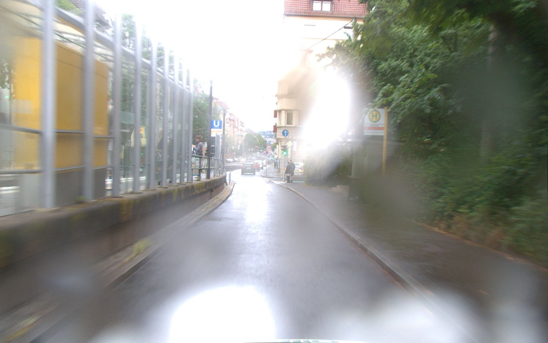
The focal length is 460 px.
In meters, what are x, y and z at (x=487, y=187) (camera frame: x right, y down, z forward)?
(4.48, 0.38, 9.88)

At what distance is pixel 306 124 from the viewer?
51.6m

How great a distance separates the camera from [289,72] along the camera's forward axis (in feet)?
167

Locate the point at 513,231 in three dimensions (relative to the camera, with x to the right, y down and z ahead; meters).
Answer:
(4.18, 1.06, 8.20)

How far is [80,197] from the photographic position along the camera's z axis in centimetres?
641

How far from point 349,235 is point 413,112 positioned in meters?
7.11

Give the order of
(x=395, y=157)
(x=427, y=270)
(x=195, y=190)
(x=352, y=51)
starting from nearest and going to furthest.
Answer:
(x=427, y=270) < (x=352, y=51) < (x=195, y=190) < (x=395, y=157)

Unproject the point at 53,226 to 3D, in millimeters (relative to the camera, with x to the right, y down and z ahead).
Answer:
(-2413, 592, 4946)

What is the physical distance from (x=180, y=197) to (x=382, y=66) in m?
8.01

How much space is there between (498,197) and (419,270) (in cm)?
370

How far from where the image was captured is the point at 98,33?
6857 millimetres

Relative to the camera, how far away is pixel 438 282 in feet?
18.9

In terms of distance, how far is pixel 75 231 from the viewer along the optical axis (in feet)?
18.2

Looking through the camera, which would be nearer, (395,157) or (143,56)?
(143,56)

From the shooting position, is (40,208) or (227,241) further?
(227,241)

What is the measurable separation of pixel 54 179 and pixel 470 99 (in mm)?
11401

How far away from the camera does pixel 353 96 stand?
57.4ft

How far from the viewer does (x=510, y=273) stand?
6.31 metres

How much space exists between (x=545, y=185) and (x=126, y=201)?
717 cm

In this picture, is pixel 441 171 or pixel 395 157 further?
pixel 395 157

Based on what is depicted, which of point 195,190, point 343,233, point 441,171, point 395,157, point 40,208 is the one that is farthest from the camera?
point 395,157

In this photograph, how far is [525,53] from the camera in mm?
9169

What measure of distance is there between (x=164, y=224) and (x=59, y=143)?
5.29 m
